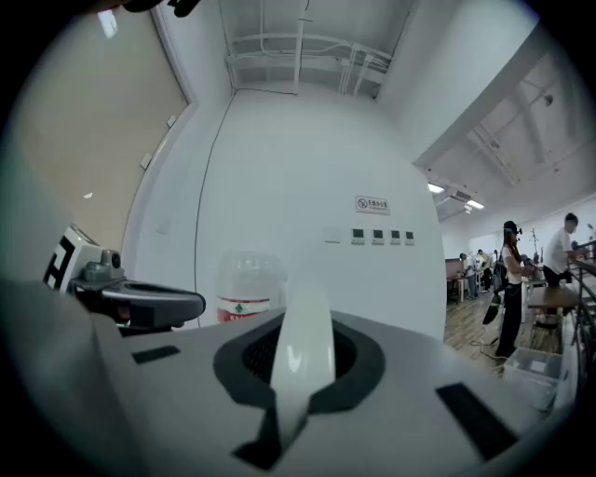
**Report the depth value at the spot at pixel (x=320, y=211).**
0.792 meters

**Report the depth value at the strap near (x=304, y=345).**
0.056 meters

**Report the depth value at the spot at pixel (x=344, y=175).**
0.864 meters

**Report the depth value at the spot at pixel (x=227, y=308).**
0.405 meters

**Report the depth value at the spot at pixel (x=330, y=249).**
0.747 meters

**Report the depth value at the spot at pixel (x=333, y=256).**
0.739 meters

